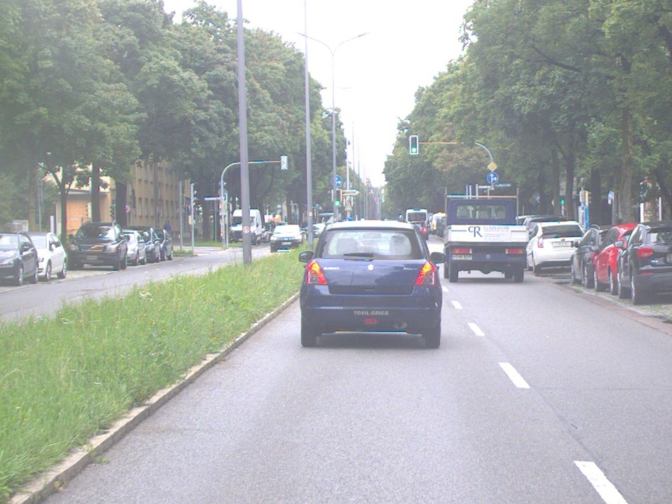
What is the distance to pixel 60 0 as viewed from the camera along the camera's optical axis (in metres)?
50.2

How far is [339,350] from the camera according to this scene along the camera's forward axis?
2317 centimetres

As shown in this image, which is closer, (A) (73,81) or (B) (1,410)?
(B) (1,410)

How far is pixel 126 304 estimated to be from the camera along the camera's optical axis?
2070cm

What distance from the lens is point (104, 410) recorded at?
13.2m

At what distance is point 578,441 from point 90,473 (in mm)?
3964

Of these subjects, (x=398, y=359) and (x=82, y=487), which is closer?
(x=82, y=487)

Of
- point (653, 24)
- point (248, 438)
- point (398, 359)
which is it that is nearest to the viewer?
point (248, 438)

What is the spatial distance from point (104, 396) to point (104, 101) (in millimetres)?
60348

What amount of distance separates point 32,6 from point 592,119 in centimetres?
2440

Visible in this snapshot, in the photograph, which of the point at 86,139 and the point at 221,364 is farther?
the point at 86,139

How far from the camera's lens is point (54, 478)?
10.6 meters

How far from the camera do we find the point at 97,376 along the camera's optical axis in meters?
14.3

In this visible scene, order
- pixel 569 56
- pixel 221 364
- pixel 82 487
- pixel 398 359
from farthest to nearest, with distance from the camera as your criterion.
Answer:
pixel 569 56
pixel 398 359
pixel 221 364
pixel 82 487

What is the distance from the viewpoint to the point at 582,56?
60215 mm

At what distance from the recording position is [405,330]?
915 inches

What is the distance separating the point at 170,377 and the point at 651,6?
2730cm

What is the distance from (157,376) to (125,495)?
4.02 meters

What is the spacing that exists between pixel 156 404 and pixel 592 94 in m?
52.9

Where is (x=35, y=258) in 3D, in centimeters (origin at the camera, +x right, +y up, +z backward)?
(-812, -19, -5433)

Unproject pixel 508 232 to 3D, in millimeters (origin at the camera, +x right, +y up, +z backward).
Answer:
(4223, 469, -48871)

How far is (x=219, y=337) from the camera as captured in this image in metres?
20.8

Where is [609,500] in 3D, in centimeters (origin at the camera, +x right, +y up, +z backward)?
(151, -137, -1101)
